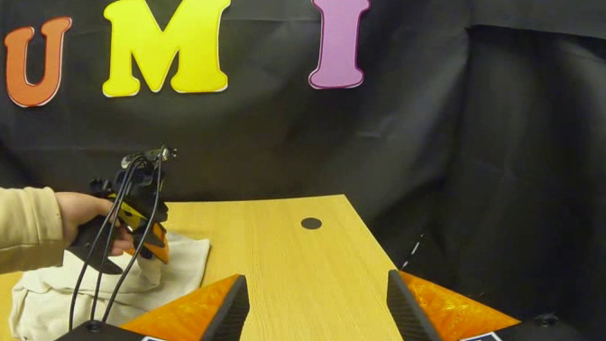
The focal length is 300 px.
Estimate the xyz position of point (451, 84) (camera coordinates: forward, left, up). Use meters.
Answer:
(0.813, -0.482, 0.311)

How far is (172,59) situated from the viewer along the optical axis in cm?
68.5

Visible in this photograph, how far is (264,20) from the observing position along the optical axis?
0.694 metres

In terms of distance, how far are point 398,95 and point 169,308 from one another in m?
0.895

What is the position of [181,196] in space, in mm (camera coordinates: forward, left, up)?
(850, 380, -96)

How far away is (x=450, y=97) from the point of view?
83.1 cm

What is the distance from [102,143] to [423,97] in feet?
3.363

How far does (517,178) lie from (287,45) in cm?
76.0

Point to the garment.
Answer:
(100,290)

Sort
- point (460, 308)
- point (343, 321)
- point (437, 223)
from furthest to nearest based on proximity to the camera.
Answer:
point (437, 223)
point (343, 321)
point (460, 308)

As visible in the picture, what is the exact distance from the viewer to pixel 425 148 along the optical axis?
35.91 inches

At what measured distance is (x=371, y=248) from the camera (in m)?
0.675

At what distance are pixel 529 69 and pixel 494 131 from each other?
0.231 meters

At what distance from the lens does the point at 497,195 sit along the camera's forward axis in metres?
0.690

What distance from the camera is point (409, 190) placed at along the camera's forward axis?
38.54 inches

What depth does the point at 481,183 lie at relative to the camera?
751 millimetres

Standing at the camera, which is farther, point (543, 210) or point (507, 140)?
point (507, 140)

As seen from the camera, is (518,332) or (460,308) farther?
(460,308)
